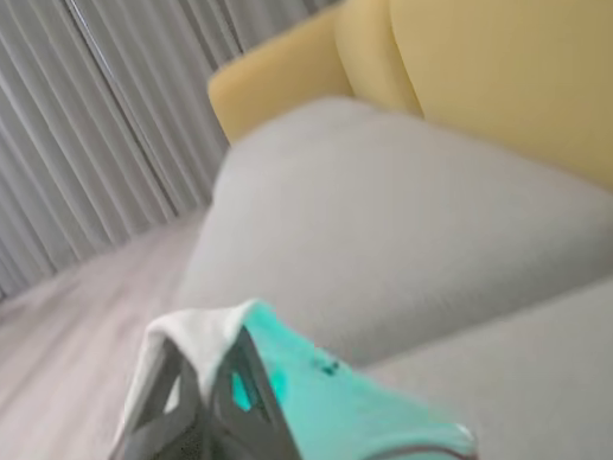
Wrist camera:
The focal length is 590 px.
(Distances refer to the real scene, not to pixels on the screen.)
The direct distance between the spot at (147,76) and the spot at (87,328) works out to 182.4 cm.
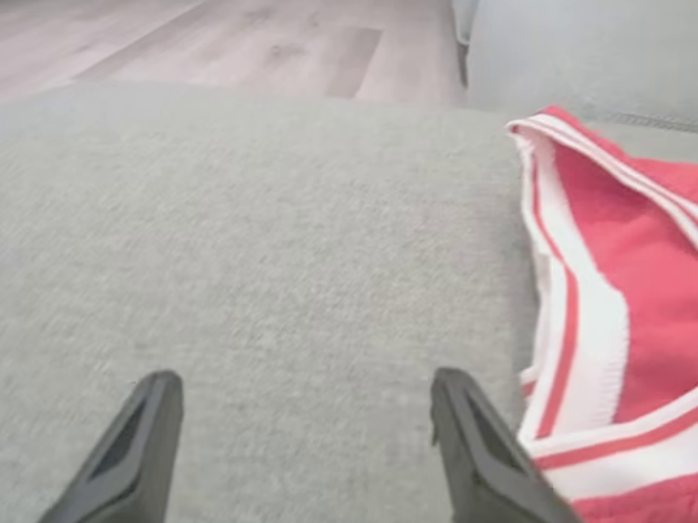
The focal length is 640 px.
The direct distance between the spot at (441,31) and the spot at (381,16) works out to 27.7 cm.
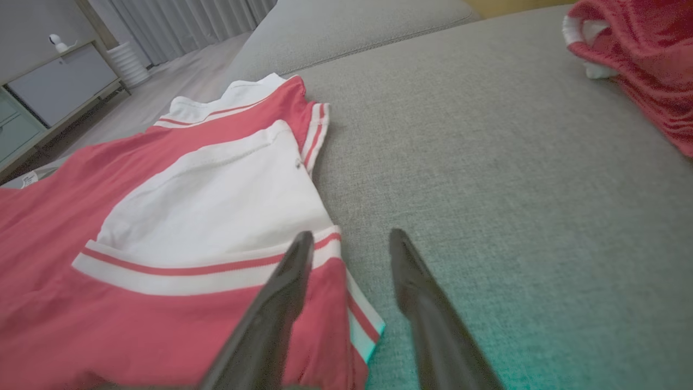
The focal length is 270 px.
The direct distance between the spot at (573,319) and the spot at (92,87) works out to 303.7 cm.
